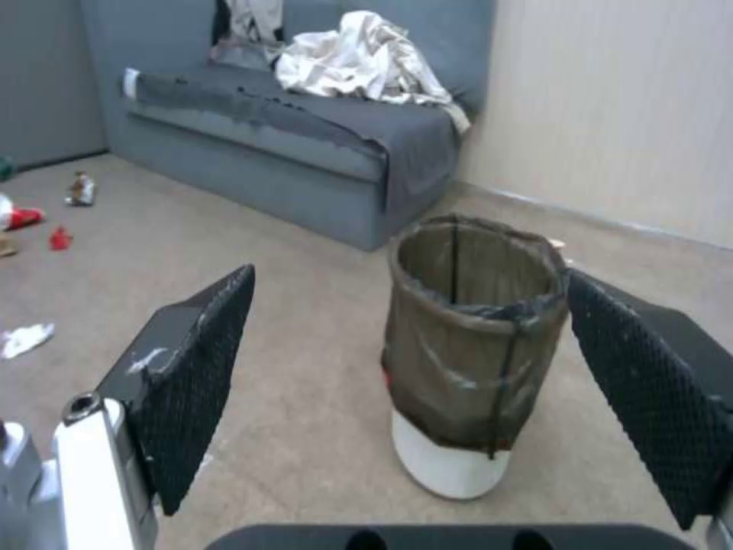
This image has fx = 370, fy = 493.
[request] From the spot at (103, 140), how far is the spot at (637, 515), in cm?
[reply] 206.4 centimetres
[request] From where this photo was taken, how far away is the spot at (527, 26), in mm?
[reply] 1374 millimetres
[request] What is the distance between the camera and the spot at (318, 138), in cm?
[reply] 105.4 centimetres
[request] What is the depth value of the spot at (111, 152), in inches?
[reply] 65.8 inches
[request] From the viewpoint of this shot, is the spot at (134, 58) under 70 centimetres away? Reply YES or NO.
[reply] NO
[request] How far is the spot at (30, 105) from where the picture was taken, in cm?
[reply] 141.8 centimetres
